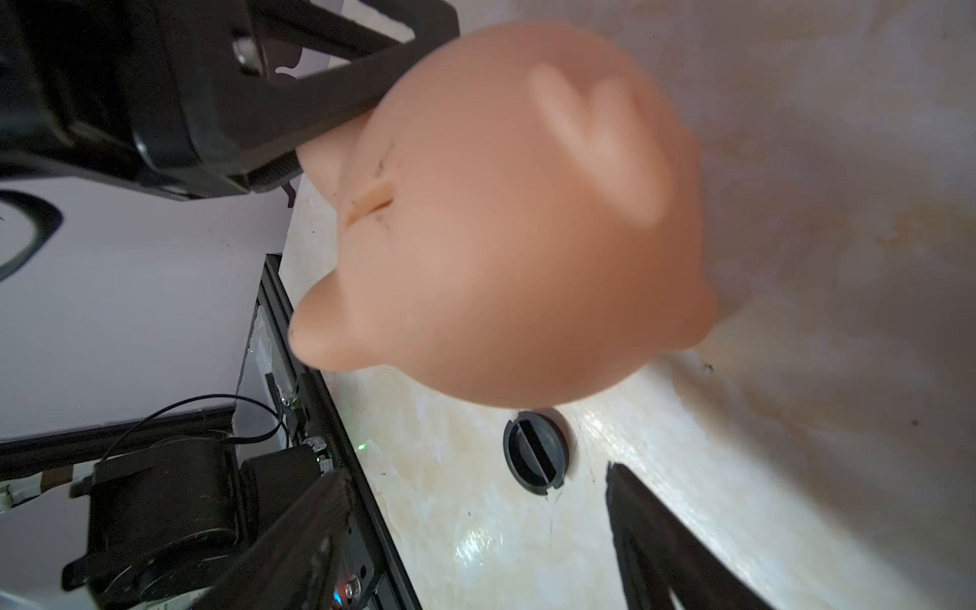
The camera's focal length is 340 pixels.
**If a loop walks image rows from top to bottom, which of the peach pig or the black plug disc does it hit last?**
the black plug disc

**With pixel rows counted downward from the top edge, which has the smaller row number, the black plug disc or the peach pig?**
the peach pig

